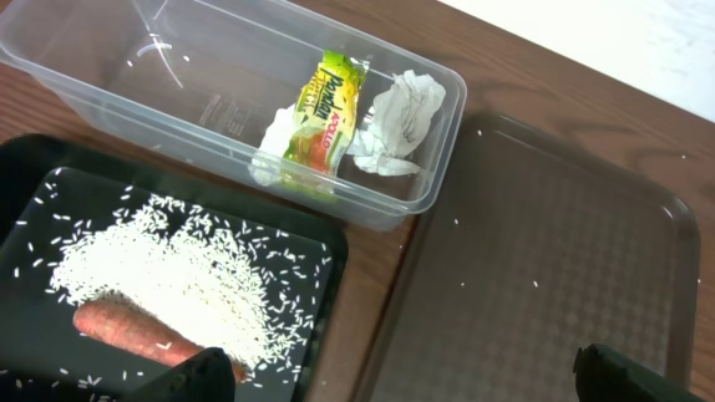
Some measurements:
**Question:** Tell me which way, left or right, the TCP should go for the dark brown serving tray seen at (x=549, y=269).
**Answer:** My answer: right.

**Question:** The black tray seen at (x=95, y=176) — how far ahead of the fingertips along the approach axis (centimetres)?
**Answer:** Looks like 25.6cm.

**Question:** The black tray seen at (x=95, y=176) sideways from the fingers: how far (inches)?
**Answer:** My estimate is 10.4in left.

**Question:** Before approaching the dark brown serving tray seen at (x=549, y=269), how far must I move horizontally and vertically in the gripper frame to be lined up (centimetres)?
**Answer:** It's 14.9cm right and 14.7cm down.

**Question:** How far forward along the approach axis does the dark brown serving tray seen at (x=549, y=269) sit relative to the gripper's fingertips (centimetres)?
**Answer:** Around 27.5cm to go.

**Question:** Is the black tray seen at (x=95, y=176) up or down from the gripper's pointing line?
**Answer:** It's down.

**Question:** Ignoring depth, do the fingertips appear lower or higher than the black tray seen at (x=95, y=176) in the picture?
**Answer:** In the picture, the fingertips appear lower than the black tray seen at (x=95, y=176).

